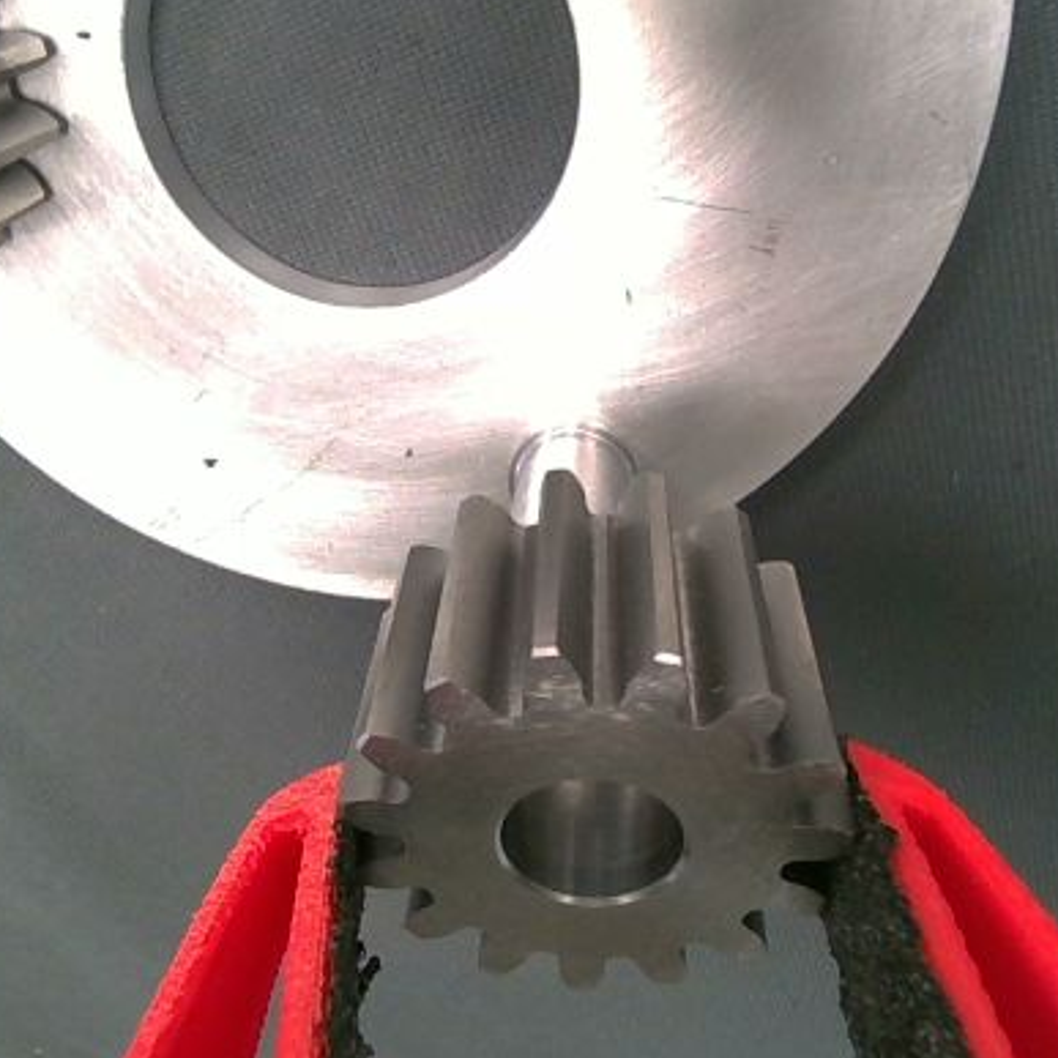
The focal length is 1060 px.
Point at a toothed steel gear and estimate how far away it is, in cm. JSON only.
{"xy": [589, 775], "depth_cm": 8.1}
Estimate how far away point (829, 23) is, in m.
0.110
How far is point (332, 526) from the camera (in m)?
0.150
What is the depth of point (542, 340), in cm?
13.2
